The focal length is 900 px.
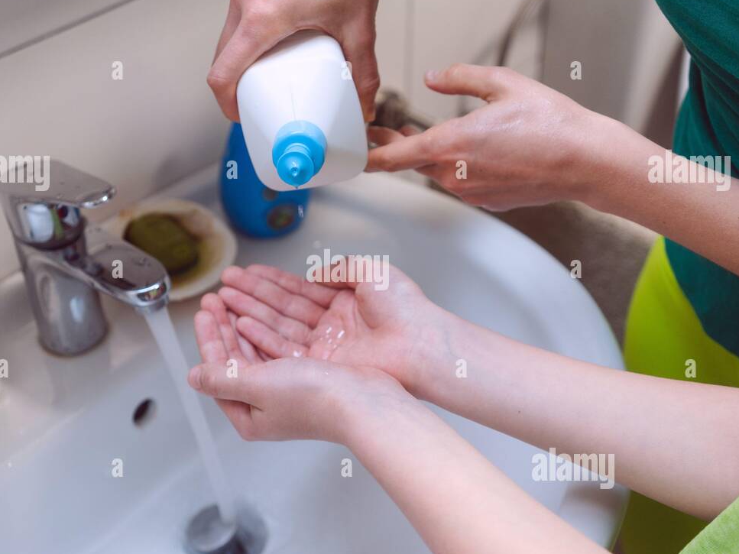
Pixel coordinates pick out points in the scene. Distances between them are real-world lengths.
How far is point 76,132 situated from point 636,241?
1.73ft

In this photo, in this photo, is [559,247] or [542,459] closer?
[542,459]

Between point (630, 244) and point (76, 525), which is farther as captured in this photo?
point (630, 244)

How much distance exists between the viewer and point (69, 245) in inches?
24.1

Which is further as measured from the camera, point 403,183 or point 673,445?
point 403,183

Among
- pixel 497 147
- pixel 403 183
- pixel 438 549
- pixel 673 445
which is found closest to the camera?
pixel 438 549

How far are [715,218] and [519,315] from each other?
19cm

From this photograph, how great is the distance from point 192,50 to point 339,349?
0.93 feet

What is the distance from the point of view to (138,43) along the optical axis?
684 millimetres

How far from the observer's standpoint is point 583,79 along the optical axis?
1.16 m

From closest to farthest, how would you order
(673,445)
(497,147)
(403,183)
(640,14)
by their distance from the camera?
(673,445)
(497,147)
(403,183)
(640,14)

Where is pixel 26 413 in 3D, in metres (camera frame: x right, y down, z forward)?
(-0.24, 0.10, 0.64)

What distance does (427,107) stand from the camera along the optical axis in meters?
1.02

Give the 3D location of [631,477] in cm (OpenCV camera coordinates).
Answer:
(15, 12, 53)

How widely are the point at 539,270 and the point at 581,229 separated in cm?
19

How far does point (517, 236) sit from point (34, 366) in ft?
1.31

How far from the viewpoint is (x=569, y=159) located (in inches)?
24.2

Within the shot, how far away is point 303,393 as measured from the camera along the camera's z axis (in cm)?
54

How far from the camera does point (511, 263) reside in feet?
2.45

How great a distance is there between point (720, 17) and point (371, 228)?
35 centimetres

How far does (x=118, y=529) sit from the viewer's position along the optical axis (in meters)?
0.66

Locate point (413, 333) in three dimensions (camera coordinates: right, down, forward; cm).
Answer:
(3, 4, 60)

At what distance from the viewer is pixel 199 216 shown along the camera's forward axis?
750 mm
